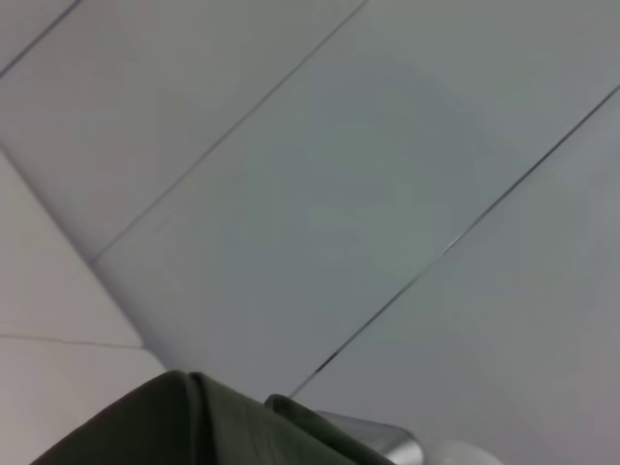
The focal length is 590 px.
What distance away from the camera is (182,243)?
3.235 ft

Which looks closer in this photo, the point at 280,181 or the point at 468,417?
the point at 468,417

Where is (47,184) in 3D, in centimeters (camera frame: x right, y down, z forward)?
(-45.2, -9.2, 105.3)

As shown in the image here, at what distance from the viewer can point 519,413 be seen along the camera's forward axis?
2.757ft

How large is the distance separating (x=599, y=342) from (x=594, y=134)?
1.013 feet

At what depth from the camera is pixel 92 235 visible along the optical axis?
1020mm

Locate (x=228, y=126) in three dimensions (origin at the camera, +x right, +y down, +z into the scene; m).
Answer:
(-0.129, -0.189, 1.011)

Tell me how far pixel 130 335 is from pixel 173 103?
411 mm

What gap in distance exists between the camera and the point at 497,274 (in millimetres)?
882

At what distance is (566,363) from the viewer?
841 millimetres

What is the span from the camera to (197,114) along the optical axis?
1026mm

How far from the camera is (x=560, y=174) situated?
893mm

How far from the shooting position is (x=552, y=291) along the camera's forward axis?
2.831 ft

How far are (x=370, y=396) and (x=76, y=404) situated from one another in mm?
431

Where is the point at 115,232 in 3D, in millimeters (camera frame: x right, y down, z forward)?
(-321, -8, 1014)

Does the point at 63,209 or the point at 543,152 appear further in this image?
the point at 63,209

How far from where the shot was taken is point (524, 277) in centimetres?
87.4

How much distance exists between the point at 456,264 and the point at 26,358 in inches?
23.40

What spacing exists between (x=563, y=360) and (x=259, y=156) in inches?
22.04

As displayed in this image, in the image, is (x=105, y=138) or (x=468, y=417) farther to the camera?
(x=105, y=138)

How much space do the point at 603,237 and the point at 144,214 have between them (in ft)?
2.364
